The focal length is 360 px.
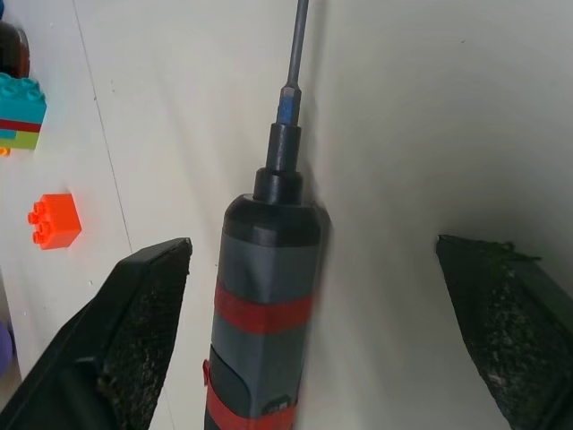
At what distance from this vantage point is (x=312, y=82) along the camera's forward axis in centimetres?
11.7

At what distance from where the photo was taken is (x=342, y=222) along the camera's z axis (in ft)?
0.379

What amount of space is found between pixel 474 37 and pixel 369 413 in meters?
0.115

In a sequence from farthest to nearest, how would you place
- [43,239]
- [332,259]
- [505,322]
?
1. [43,239]
2. [332,259]
3. [505,322]

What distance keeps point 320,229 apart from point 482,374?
0.181 feet

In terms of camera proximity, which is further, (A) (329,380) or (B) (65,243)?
(B) (65,243)

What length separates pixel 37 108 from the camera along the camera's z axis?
27.6 cm

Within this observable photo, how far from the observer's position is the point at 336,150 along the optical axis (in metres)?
0.114

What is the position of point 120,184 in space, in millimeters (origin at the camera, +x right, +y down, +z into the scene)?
(-100, -19, 213)

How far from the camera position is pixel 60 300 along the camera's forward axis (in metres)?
0.282

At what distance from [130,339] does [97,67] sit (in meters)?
0.217

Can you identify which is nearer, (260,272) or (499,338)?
(499,338)

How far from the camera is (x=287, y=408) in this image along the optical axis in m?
0.121

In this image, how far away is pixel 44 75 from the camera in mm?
276

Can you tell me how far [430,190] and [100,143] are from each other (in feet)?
0.682

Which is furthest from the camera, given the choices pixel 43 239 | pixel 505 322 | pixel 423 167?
pixel 43 239

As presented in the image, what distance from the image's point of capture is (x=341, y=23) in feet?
0.357

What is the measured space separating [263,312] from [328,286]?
0.028 m

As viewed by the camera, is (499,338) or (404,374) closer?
(499,338)

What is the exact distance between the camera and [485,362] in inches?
2.97

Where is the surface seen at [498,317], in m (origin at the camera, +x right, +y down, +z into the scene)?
(0.044, 0.021, 0.071)

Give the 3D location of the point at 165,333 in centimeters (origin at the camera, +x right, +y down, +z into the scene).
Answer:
(-2.7, 2.7, 8.0)

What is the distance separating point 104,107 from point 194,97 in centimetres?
9.5
